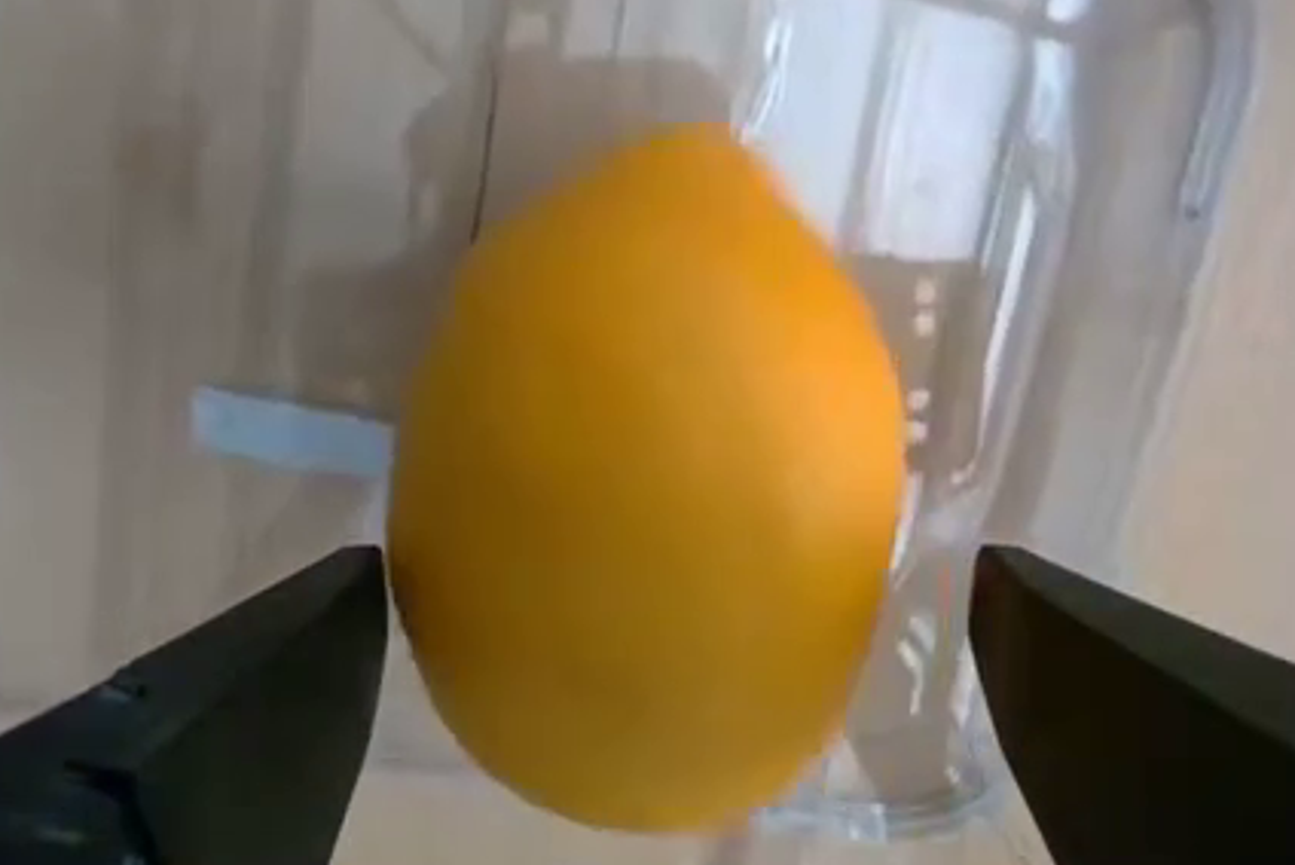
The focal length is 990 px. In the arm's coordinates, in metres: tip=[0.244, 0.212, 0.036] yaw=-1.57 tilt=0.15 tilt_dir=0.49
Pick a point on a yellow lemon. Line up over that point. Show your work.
Yellow lemon: at (649, 475)
Where the gripper would land: (689, 597)
Gap right in the image ≈ -0.004 m
Gap up in the image ≈ 0.016 m
Image right, in the arm's axes = (cos(yaw), sin(yaw)) = (cos(-1.57), sin(-1.57)) = (0.001, -1.000)
Image up, in the arm's axes = (-sin(yaw), cos(yaw)) = (1.000, 0.001)
Move = gap right · image right + gap up · image up = -0.004 · (0.001, -1.000) + 0.016 · (1.000, 0.001) = (0.016, 0.004) m
Target = tip + move = (0.244, 0.212) + (0.016, 0.004) = (0.260, 0.216) m
Length of the move = √(0.016² + 0.004²) = 0.016 m
Lined up already (within 0.02 m)? 0.016 < 0.02, so yes
